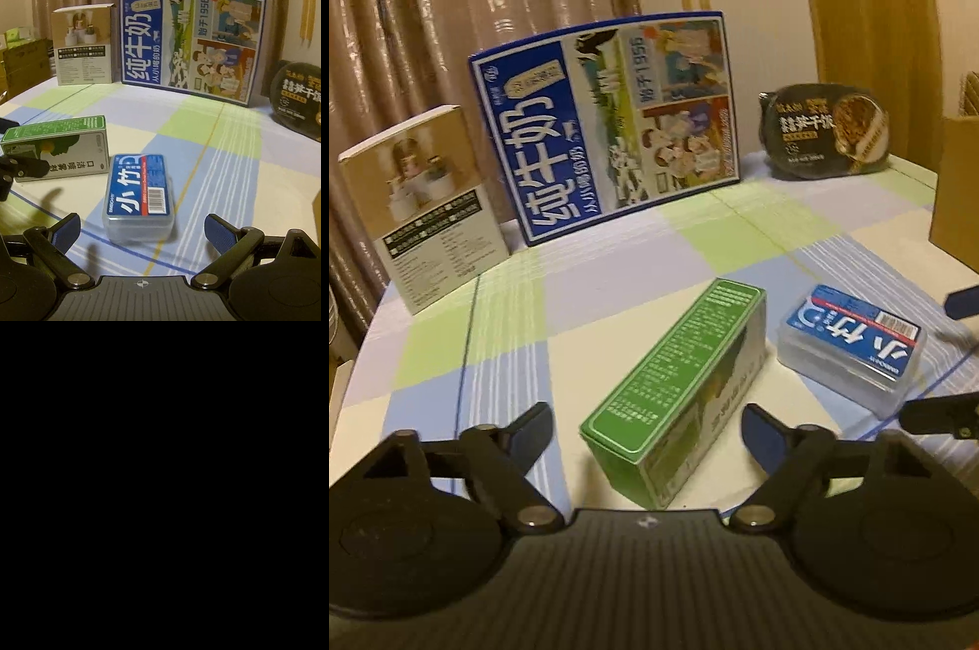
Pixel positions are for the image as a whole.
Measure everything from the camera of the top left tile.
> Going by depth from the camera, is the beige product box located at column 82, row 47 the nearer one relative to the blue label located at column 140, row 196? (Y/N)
N
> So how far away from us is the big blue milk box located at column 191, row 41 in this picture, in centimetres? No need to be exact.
36
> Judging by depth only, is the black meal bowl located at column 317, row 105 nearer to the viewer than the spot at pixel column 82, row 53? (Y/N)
Y
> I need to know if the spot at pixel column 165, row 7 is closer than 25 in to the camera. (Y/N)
Y
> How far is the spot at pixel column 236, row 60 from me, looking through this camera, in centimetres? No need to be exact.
36
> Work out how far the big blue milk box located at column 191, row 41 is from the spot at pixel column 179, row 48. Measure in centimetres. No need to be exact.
3
